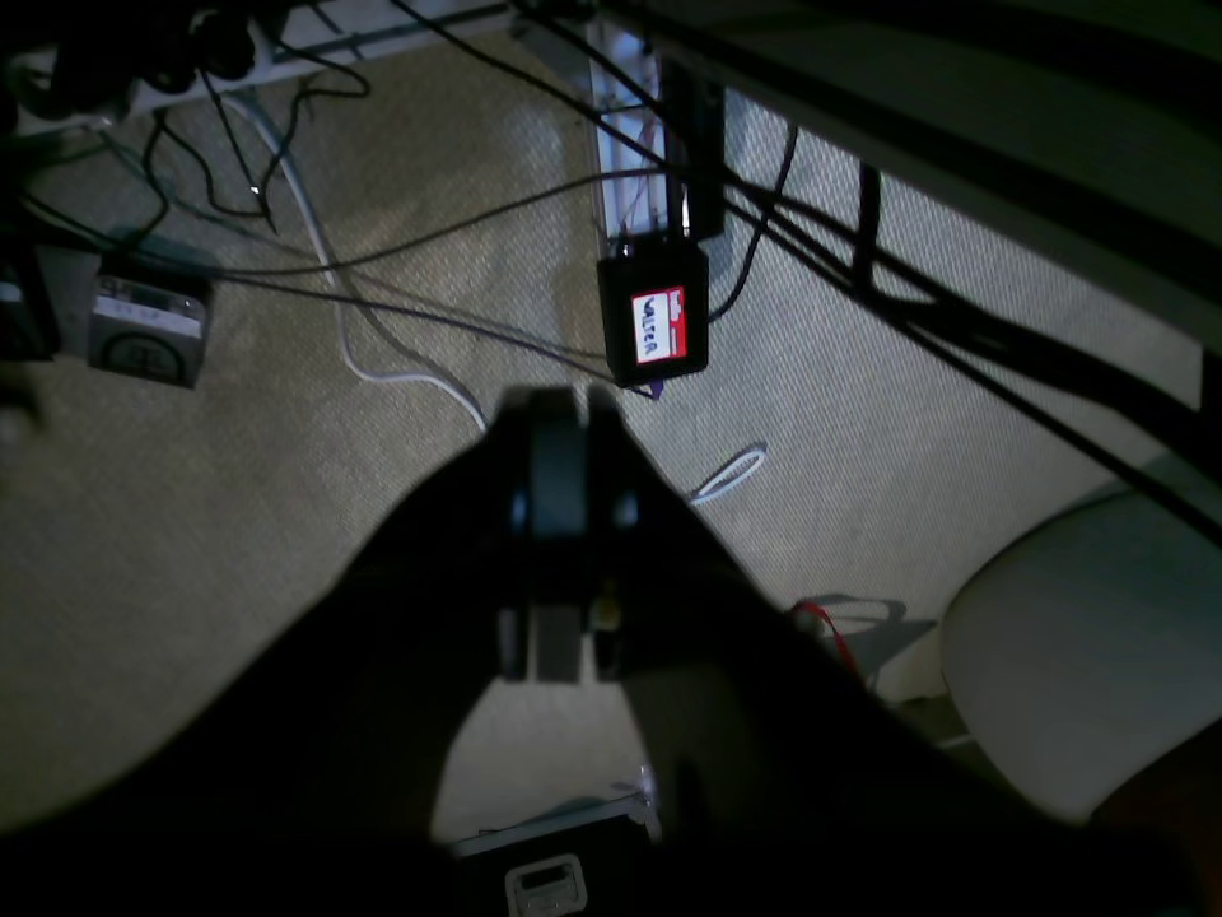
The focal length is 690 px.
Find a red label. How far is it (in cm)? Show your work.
Pixel: (654, 317)
Endpoints: (657, 290), (662, 362)
Apparent size = √((662 − 657)² + (362 − 290)²) = 72 px
Actual size ≈ 6.9 cm
Distance from the camera = focal length × actual size ÷ apparent size = 690 × 6.9 ÷ 72 = 66.1 cm
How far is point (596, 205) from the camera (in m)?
0.617
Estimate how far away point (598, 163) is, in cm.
59.6
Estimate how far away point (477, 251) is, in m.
0.631
